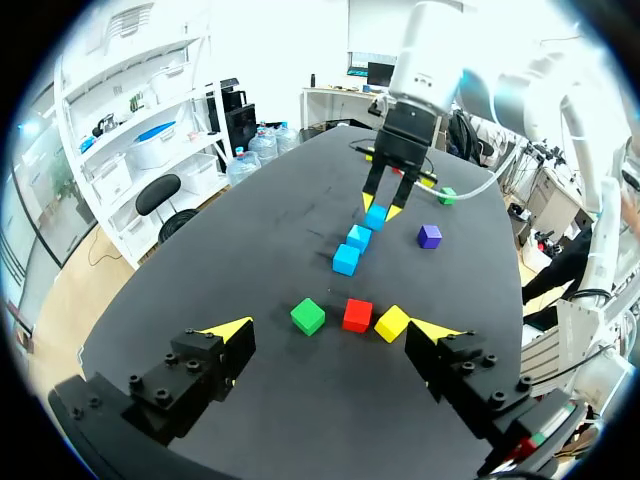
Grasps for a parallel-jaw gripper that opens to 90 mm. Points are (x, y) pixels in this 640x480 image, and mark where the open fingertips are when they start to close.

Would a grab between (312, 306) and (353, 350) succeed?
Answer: No

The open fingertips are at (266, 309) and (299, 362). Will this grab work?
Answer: No

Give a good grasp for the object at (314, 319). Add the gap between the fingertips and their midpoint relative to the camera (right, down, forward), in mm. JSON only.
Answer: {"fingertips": [[292, 332], [324, 308]], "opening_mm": 52, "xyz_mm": [-26, 95, 250]}

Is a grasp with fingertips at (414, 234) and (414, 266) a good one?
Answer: No

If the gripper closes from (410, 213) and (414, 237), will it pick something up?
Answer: No

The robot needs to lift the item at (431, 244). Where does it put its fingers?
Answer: [[407, 232], [447, 245]]

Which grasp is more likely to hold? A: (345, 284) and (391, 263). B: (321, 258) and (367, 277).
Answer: B

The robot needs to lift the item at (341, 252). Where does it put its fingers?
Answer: [[329, 258], [362, 269]]

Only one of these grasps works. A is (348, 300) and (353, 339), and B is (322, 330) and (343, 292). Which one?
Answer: A

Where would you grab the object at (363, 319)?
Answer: [[345, 297], [363, 343]]

